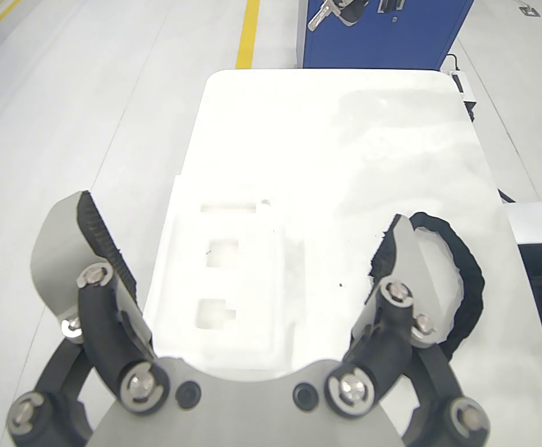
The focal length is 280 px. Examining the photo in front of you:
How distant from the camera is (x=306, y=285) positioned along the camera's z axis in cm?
44.4

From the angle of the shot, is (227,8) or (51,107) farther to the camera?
(227,8)

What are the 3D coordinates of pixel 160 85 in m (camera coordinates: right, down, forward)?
(-0.675, -0.842, 1.564)

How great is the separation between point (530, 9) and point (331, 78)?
248.5 cm

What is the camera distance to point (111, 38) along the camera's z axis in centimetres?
182.2

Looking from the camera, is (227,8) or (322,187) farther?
(227,8)

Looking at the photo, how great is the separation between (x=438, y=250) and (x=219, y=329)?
1.207ft

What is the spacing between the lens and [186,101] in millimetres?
1488

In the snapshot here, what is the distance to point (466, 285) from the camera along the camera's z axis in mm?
427

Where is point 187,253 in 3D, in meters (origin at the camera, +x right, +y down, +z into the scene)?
(-0.133, 0.048, 0.435)

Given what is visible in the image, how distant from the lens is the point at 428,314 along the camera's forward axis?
0.087 meters

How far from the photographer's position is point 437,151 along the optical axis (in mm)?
556

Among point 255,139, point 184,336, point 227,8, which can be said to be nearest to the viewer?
point 184,336

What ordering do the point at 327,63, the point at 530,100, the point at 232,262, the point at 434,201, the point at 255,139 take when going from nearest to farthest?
the point at 232,262 → the point at 434,201 → the point at 255,139 → the point at 327,63 → the point at 530,100

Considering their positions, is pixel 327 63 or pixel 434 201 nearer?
pixel 434 201

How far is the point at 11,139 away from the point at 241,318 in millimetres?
1900

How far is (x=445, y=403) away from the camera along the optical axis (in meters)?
0.072

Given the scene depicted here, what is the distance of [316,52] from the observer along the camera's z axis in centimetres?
117.0

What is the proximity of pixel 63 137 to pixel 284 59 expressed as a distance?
54.24 inches

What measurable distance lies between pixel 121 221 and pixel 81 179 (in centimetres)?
36.6

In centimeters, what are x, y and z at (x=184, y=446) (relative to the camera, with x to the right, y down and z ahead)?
(-1.7, 4.3, 5.3)

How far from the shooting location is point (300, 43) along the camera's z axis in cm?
129.2

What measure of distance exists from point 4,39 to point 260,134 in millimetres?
2977
